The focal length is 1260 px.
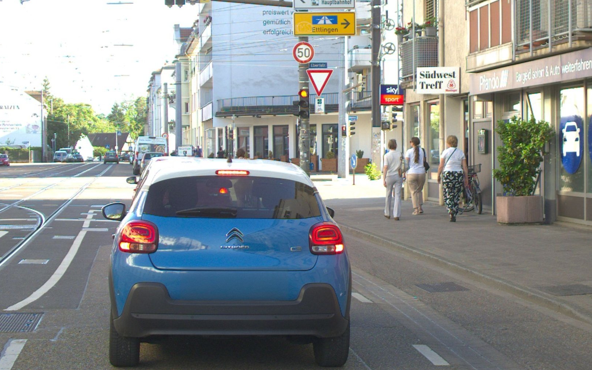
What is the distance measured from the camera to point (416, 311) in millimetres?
12696

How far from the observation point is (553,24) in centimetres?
2251

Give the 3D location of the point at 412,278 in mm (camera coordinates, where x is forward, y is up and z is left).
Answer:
(15604, -1158, -1444)

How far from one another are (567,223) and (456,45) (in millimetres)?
8426

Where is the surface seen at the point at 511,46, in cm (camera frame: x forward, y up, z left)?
(2342, 256, -401)

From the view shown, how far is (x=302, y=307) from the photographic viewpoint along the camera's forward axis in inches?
325

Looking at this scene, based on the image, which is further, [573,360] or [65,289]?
[65,289]

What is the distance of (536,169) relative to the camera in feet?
72.9

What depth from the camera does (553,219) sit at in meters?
22.2

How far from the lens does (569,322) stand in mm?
11509

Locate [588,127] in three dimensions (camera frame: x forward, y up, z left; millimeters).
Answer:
(21296, 967, -4967)

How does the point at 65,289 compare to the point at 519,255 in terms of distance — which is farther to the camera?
the point at 519,255

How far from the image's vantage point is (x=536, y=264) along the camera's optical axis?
16048 mm

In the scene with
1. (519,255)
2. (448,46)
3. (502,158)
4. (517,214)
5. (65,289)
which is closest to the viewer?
(65,289)

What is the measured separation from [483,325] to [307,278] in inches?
141

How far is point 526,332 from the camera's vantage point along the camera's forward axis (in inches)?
437

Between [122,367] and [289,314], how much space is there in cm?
119

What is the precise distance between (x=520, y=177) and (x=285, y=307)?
1471 centimetres

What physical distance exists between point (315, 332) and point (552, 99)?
15.6 meters

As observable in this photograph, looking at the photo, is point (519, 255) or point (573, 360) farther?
point (519, 255)

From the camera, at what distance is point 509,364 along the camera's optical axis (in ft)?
30.8

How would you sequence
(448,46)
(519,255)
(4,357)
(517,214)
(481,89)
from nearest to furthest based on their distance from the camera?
(4,357), (519,255), (517,214), (481,89), (448,46)

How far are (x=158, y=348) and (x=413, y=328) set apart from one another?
3.29 metres
